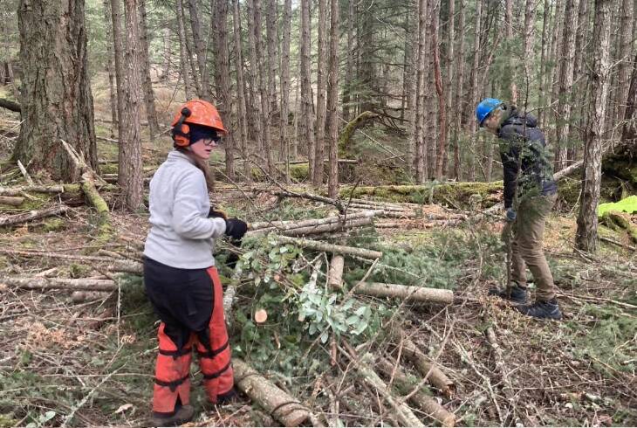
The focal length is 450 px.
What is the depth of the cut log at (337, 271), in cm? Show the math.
Edges: (337, 254), (334, 288)
Physical size: about 33.2 cm
Size in the image = sqrt((337 - 334)^2 + (288 - 254)^2) = 34 px
Depth = focal length * physical size / size in the image = 450 * 33.2 / 34 = 439.4 cm
